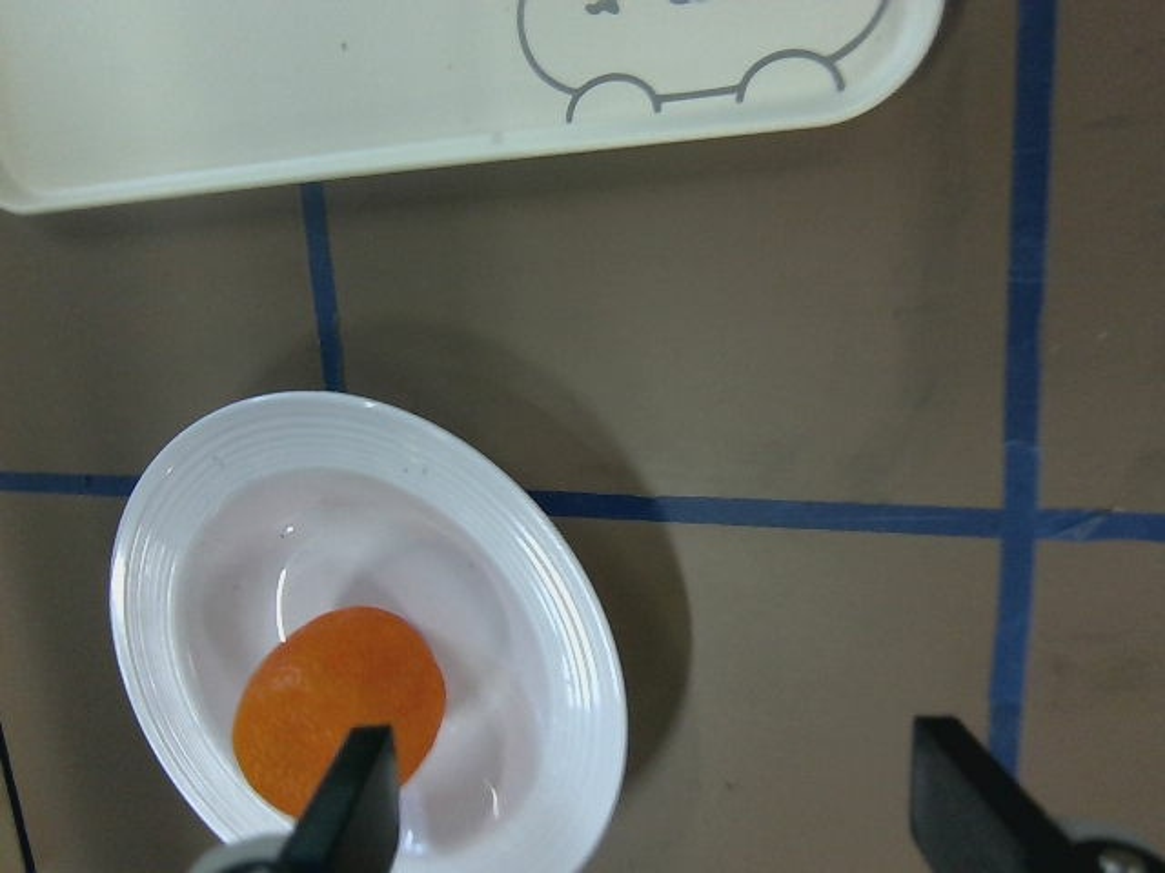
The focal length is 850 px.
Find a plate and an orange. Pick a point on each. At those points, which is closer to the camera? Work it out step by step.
Plate: at (301, 504), depth: about 33.2 cm
Orange: at (357, 668), depth: about 29.9 cm
Compare the depths: 29.9 < 33.2
Answer: orange
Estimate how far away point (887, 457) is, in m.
0.276
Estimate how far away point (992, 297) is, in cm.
25.5
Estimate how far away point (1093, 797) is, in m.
0.282
